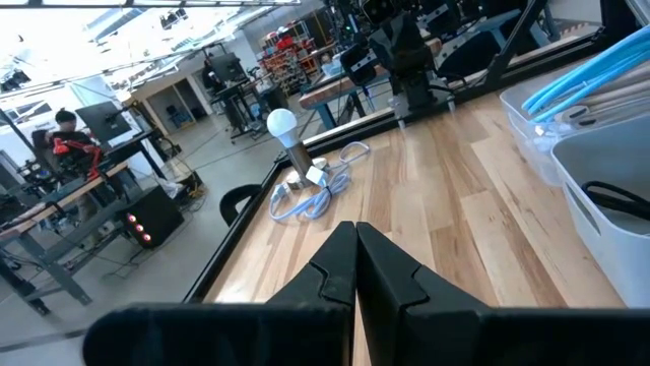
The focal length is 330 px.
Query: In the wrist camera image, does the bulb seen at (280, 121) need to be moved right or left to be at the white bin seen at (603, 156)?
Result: right
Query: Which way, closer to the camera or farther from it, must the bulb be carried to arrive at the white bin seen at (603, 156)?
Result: closer
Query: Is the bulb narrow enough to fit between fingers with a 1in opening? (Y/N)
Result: N.
